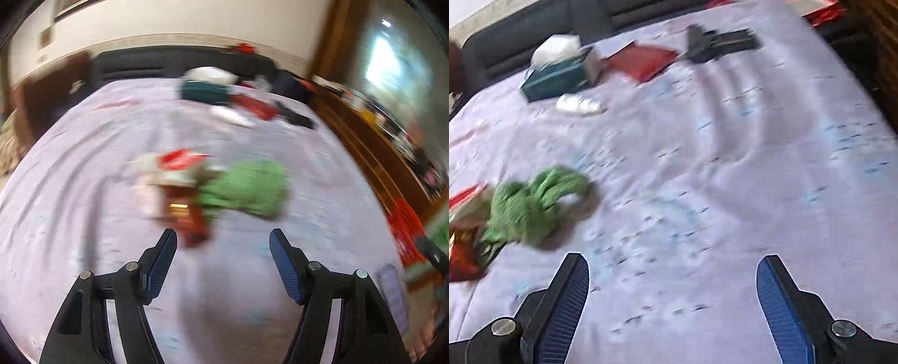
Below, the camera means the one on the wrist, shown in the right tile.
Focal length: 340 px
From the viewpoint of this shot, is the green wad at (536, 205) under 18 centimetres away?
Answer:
No.
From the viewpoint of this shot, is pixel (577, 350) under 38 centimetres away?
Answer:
Yes.
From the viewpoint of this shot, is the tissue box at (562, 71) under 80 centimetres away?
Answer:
Yes.
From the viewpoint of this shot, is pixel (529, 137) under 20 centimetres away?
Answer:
No.
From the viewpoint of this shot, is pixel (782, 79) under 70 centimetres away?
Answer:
Yes.
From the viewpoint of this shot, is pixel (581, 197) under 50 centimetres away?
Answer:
Yes.
